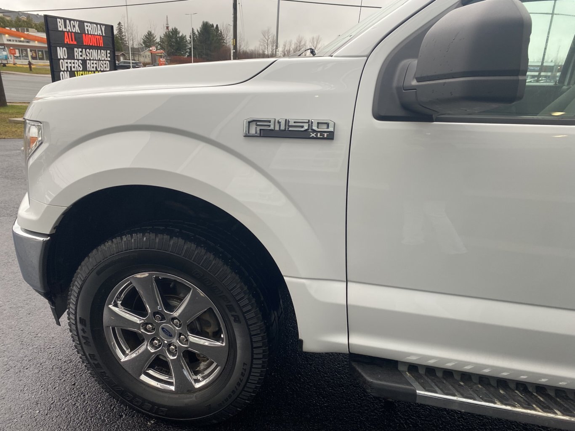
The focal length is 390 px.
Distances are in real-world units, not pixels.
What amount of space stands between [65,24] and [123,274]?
9715mm

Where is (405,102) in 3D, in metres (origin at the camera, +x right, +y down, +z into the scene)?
(0.37, -0.36, 1.25)

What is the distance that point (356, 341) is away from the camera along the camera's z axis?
1.49 m

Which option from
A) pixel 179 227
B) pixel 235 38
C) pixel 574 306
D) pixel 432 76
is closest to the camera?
pixel 432 76

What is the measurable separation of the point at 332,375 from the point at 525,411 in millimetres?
1033

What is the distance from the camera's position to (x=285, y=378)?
214 cm

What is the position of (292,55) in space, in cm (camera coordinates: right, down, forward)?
(3, -84, 207)

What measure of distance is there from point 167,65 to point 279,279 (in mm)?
1044

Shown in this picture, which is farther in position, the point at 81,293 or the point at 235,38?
the point at 235,38

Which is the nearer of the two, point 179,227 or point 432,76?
point 432,76

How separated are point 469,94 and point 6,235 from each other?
425 centimetres

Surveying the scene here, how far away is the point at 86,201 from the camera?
1.70 meters

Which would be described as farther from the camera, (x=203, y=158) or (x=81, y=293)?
(x=81, y=293)

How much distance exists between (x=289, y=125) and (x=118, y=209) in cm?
96

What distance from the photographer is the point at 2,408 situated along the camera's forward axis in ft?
6.11

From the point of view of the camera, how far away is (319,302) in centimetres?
147

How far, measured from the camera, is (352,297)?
1.45m

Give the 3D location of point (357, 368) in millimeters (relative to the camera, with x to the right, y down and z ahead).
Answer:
(270, 590, 1520)

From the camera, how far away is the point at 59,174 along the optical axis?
5.30ft

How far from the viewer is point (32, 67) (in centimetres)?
5184

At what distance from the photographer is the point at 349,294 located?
4.75ft

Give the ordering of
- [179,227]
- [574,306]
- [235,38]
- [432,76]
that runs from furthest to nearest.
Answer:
[235,38]
[179,227]
[574,306]
[432,76]

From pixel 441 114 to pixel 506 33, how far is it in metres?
0.29
